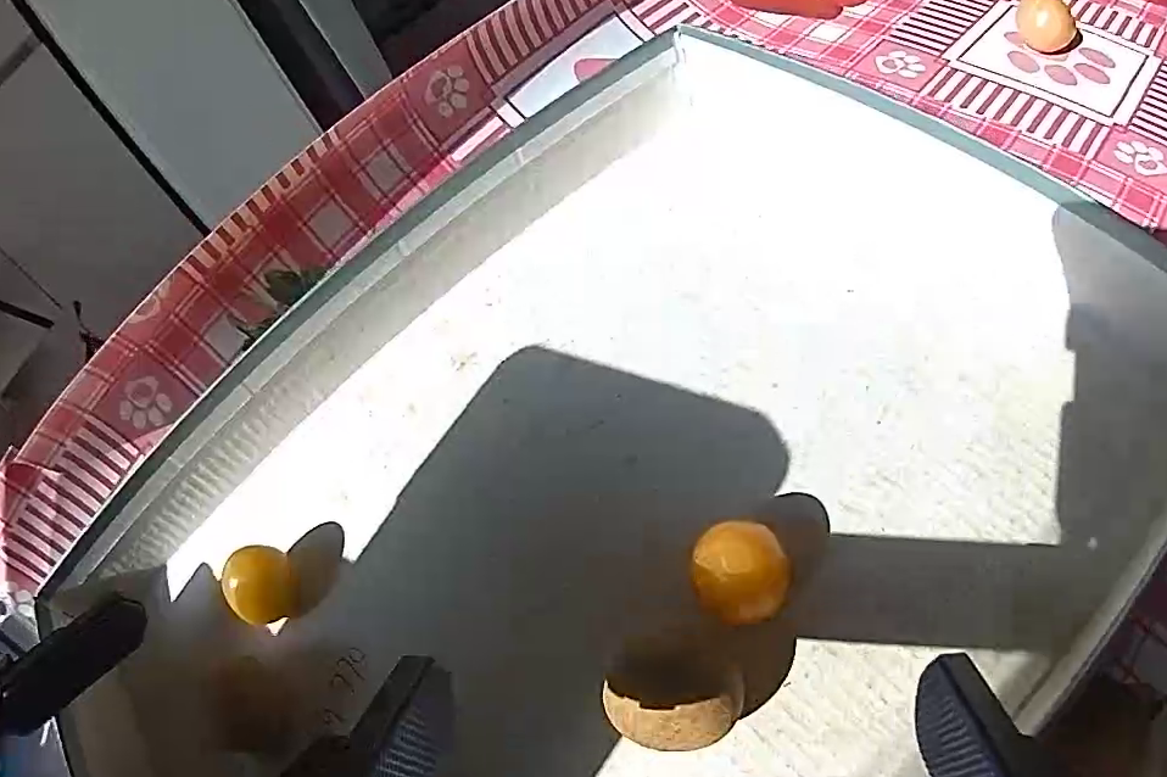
Q1. With the gripper opened to 4 centimeters, will the shiny orange fruit located at [737, 566] fit between the fingers? Reply YES or NO.
A1. YES

Q2. How far back from the lens is the shiny orange fruit located at [737, 566]?
A2. around 14.8 centimeters

